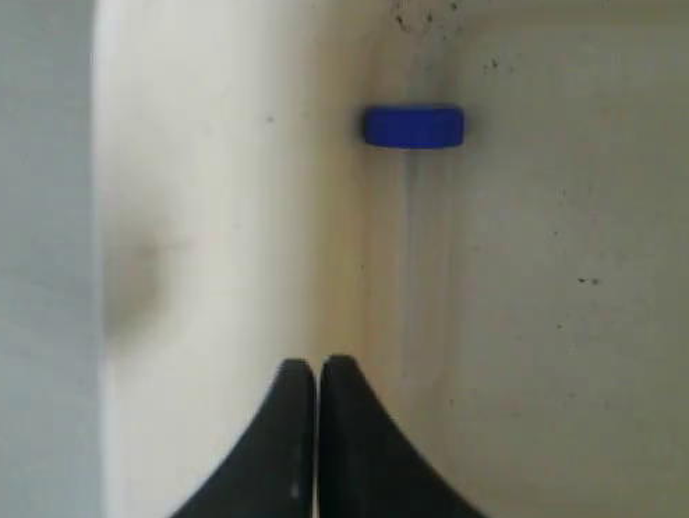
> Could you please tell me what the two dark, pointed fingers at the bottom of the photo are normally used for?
Gripping and picking up objects
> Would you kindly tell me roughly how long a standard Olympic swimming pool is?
A standard Olympic swimming pool is 50 metres long.
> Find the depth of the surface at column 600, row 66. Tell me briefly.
Somewhere near 9.0 inches.
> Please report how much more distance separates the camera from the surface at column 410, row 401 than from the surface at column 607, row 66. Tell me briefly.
Close to 2.1 inches.
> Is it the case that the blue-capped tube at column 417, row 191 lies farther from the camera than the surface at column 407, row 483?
Yes
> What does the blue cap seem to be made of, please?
The blue cap seems to be made of plastic.
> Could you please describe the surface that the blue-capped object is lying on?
A cream-coloured surface with dark specks
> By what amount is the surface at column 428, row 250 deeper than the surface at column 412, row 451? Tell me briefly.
It's 6.9 inches farther away.
